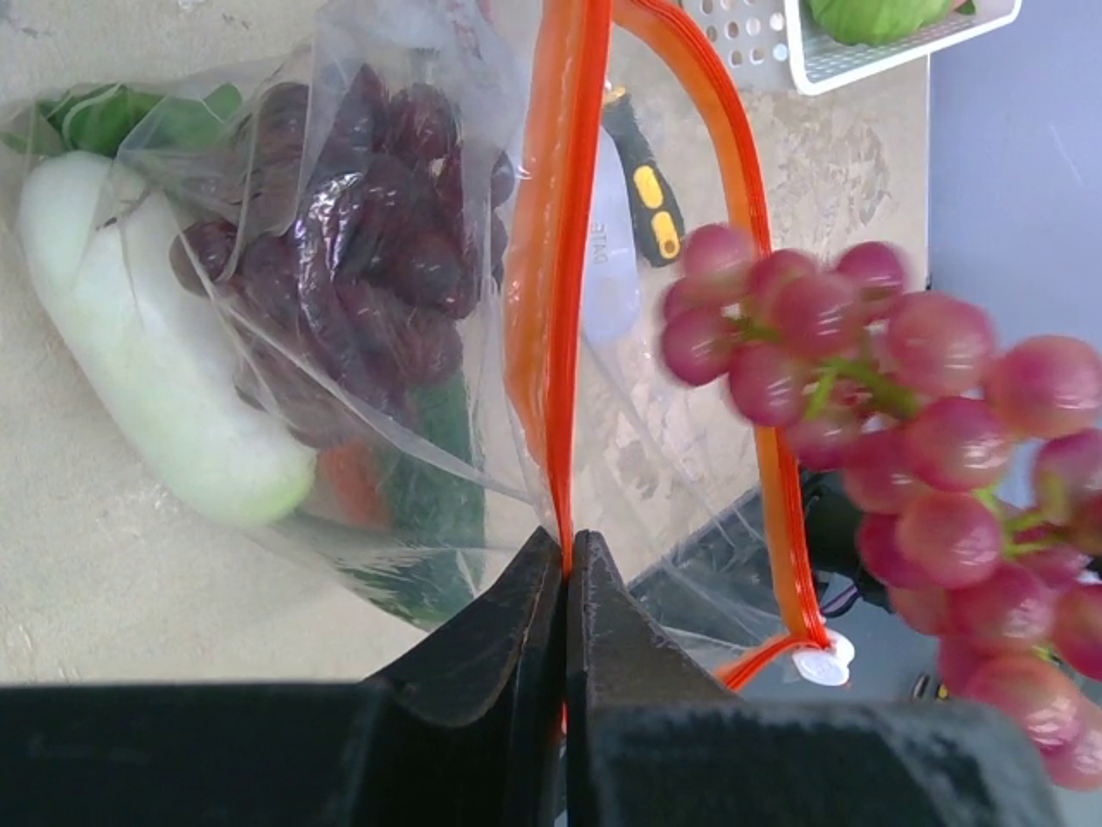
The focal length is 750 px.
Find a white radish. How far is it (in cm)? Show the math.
Position in the image: (145, 335)
Edge pixels: (50, 158), (262, 523)
Apparent size = √((262 − 50)² + (523 − 158)²) = 422 px
Actual size ≈ 12.9 cm
Depth = focal length × actual size ÷ apparent size = 750 × 12.9 ÷ 422 = 22.9 cm
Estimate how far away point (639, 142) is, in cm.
40.6
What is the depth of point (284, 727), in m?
0.032
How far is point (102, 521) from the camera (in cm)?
28.5
